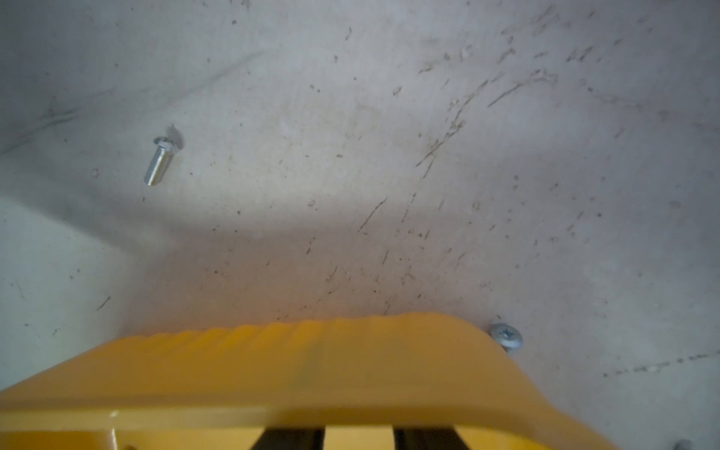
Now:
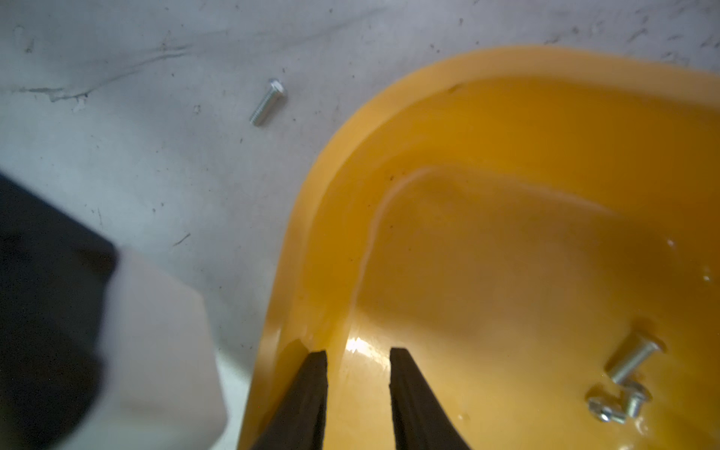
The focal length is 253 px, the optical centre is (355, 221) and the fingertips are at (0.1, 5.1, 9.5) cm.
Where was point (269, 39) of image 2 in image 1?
[153, 95]
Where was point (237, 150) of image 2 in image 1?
[141, 209]
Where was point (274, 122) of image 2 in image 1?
[172, 177]
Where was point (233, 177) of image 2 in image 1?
[142, 236]
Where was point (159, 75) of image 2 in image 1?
[52, 141]
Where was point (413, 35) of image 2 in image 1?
[292, 77]
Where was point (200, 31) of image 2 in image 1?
[85, 93]
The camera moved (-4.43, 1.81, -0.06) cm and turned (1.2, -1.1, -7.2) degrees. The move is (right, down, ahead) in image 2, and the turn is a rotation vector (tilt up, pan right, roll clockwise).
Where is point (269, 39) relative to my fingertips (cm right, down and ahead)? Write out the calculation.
Same point in image 1: (153, 95)
Lens distortion: small
Without the rotation = (153, 95) rotated by (-1.2, 1.1, 7.2) degrees = (179, 80)
Disparity in x = 179 - 269 = -90 px
Pixels from centre = 179 - 355 = -176 px
Depth = (focal length * move right - pixels from centre * move ahead) / disparity = (253 * (-4.43) - (-176) * (-0.06)) / (-90) = (-1120.79 - 10.56) / (-90) = -1131.35 / (-90) = 12.6 cm
Right of the camera: about -4.3 cm
Down from the camera: about -8.5 cm
From the fingertips = (right, down, depth) - fingertips = (-4.3, -8.5, 12.6) - (0.1, 5.1, 9.5) = (-4.4, -13.6, 3.1) cm
Between the fingers? no
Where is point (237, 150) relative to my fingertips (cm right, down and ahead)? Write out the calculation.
Same point in image 1: (141, 209)
Lens distortion: small
Without the rotation = (141, 209) rotated by (-1.2, 1.1, 7.2) degrees = (152, 188)
Disparity in x = 152 - 237 = -85 px
Pixels from centre = 152 - 355 = -203 px
Depth = (focal length * move right - pixels from centre * move ahead) / disparity = (253 * (-4.43) - (-203) * (-0.06)) / (-85) = (-1120.79 - 12.18) / (-85) = -1132.97 / (-85) = 13.3 cm
Right of the camera: about -6.2 cm
Down from the camera: about -3.5 cm
From the fingertips = (right, down, depth) - fingertips = (-6.2, -3.5, 13.3) - (0.1, 5.1, 9.5) = (-6.3, -8.6, 3.8) cm
Between the fingers? no
